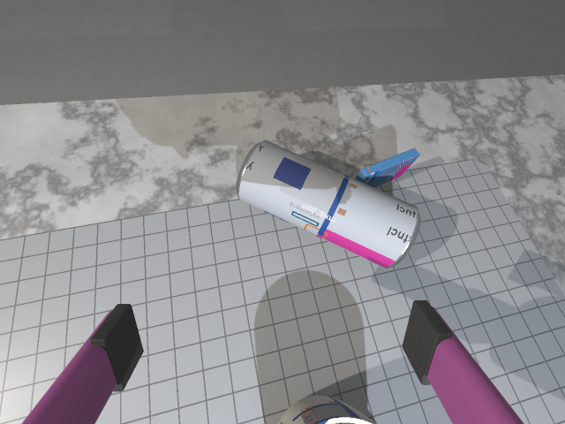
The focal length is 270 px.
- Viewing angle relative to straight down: 24°
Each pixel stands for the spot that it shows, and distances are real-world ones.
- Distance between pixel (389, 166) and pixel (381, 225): 62 mm
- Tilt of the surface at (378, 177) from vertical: 0°
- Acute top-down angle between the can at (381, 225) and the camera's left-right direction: 26°
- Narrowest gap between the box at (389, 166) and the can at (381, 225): 5 mm
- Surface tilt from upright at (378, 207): 89°
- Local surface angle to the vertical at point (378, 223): 67°
